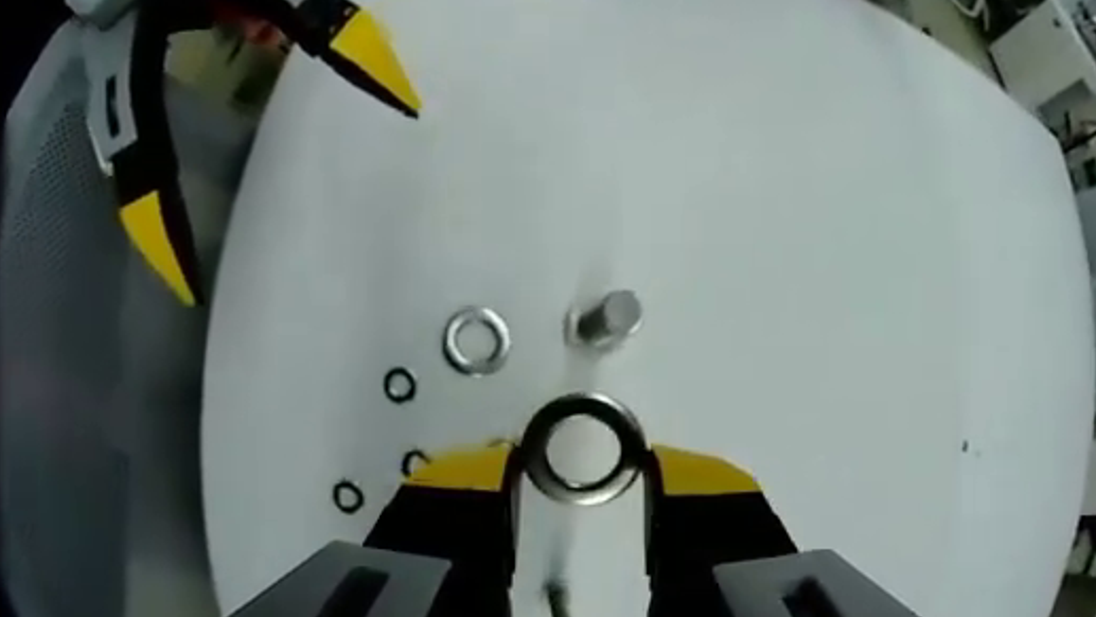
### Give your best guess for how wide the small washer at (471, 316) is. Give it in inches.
around 1.4 inches

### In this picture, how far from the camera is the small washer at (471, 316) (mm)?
around 231 millimetres

